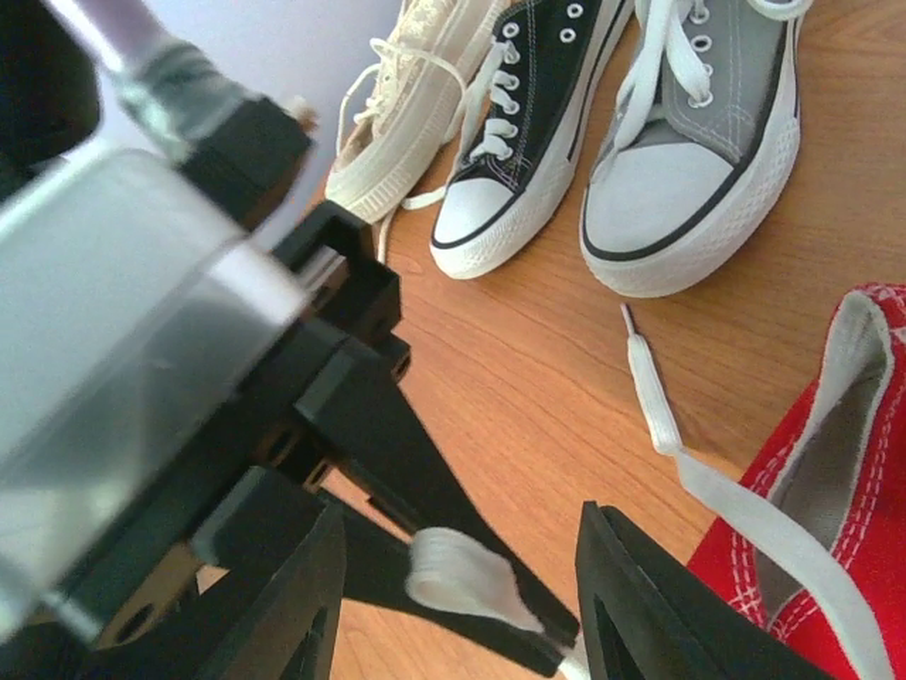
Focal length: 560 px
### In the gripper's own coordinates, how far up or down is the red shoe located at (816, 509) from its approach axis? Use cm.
The TCP, moving up or down in the gripper's own frame to center on the red shoe located at (816, 509), needs to go 2.6 cm down.

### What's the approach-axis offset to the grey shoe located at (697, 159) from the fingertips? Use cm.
The grey shoe located at (697, 159): 15.6 cm.

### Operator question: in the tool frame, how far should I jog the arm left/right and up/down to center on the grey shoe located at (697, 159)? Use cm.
The in-plane displacement from the gripper axis to the grey shoe located at (697, 159) amounts to 9.2 cm right and 4.2 cm up.

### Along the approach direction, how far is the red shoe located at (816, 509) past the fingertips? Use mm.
35 mm or so.

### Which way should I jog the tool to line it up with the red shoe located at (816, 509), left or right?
For the red shoe located at (816, 509), it's right.

